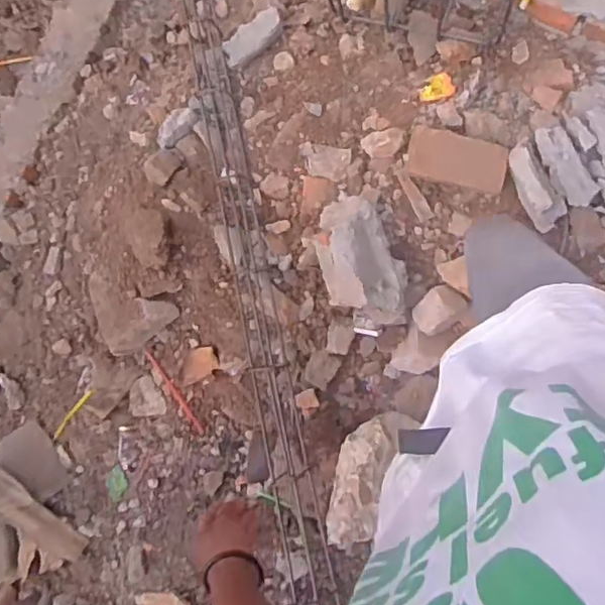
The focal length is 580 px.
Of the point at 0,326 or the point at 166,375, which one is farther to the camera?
the point at 0,326

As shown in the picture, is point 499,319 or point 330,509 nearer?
point 499,319

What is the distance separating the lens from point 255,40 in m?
1.26

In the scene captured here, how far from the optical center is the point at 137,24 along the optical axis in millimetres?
1556

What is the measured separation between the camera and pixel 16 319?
1.56m

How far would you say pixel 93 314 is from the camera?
146.5 centimetres

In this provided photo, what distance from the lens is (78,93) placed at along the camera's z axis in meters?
1.55

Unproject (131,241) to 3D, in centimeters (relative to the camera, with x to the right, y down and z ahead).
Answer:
(-36.0, -13.6, 128.4)

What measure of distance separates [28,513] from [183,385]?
1.342 feet

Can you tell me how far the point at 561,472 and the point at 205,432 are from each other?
3.906ft

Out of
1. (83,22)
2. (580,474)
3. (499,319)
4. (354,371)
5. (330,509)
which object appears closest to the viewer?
(580,474)

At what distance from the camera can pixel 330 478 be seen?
1.26m

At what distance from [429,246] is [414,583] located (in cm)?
102.4

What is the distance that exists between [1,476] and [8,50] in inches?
42.64

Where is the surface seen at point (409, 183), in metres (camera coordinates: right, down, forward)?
(0.238, -0.265, 1.238)

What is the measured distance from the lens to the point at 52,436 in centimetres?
151.0

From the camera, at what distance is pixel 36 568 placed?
4.767 feet

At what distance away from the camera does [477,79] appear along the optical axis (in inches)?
45.92

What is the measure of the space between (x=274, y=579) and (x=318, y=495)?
0.670ft

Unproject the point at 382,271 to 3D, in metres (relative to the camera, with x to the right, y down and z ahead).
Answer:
(0.172, -0.067, 1.210)

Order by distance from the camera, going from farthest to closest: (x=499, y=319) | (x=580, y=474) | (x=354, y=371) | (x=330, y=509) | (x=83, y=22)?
(x=83, y=22), (x=354, y=371), (x=330, y=509), (x=499, y=319), (x=580, y=474)

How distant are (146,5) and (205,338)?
36.88 inches

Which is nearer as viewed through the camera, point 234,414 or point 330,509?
point 330,509
